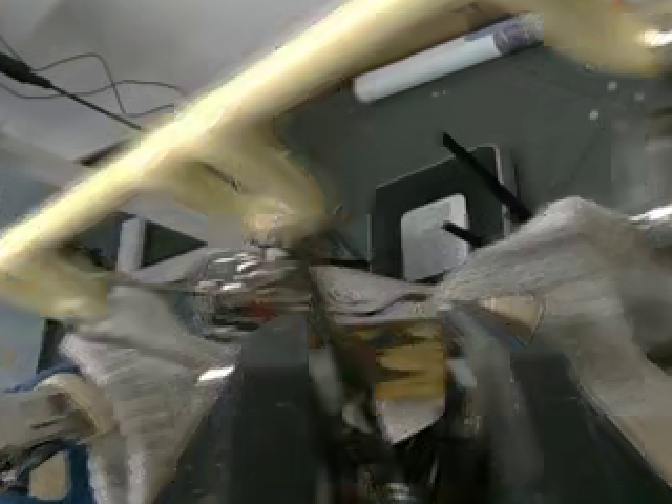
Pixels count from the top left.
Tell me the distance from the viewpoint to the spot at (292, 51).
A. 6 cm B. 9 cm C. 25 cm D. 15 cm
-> B
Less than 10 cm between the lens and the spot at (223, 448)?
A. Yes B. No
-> A
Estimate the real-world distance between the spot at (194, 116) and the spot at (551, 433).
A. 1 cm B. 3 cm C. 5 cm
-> C
